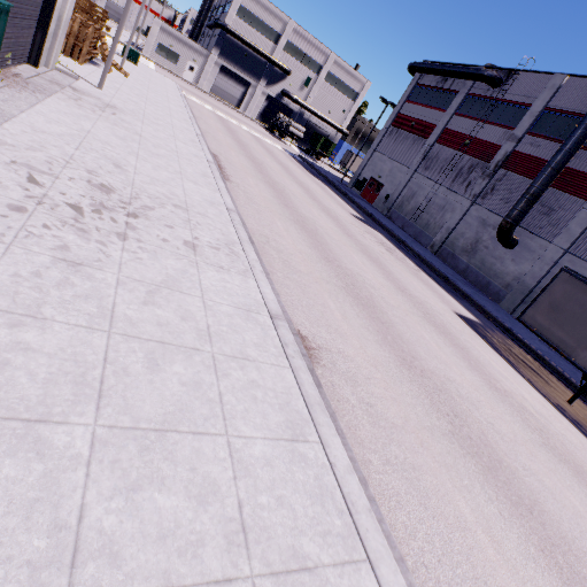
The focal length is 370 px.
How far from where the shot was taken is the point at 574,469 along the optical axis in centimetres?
863

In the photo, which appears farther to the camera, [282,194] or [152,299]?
[282,194]

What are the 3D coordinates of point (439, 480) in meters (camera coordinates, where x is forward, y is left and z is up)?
(5.63, -2.19, -2.78)

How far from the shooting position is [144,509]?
2.97 meters

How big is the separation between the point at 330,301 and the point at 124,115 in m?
10.7

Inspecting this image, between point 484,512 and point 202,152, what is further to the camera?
point 202,152

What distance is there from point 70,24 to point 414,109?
100 ft

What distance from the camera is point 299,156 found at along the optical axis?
43701 millimetres

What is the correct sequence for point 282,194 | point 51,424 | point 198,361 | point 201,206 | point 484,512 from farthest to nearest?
point 282,194 > point 201,206 > point 484,512 > point 198,361 > point 51,424

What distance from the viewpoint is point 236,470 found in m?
3.66

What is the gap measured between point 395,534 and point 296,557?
1.67 m

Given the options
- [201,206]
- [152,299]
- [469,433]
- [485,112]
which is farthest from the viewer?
[485,112]

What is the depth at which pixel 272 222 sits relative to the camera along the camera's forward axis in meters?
12.8

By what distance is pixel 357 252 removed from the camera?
52.7ft

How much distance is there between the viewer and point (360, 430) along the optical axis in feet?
18.5

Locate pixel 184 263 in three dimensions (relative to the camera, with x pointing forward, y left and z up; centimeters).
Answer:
(649, 191, 55)

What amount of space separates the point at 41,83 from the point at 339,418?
545 inches

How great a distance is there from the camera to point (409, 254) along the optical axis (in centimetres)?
2382

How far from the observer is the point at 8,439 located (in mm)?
2884

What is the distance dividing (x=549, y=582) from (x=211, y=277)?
6578 millimetres

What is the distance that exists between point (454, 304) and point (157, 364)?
16.2 m

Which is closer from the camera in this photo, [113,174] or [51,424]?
[51,424]

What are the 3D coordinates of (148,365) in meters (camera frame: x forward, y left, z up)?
(4.17, 1.59, -0.78)
